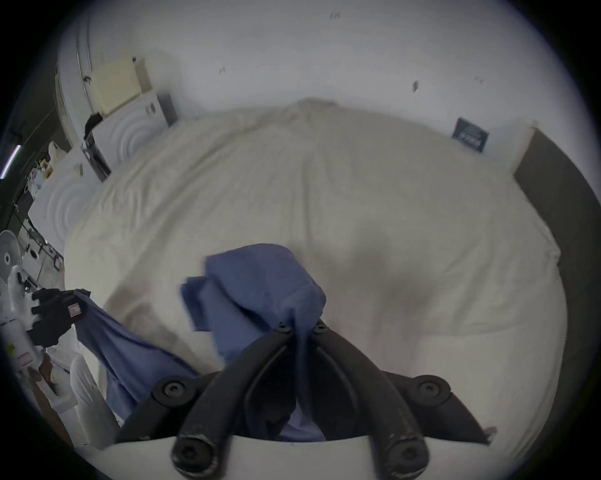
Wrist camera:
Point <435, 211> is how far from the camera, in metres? 0.255 metres
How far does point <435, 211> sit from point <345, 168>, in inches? 7.6 inches
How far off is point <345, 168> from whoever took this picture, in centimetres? 33.2 centimetres
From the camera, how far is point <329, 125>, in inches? 18.4 inches
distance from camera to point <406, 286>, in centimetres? 19.4 centimetres
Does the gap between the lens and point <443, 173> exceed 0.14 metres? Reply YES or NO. YES
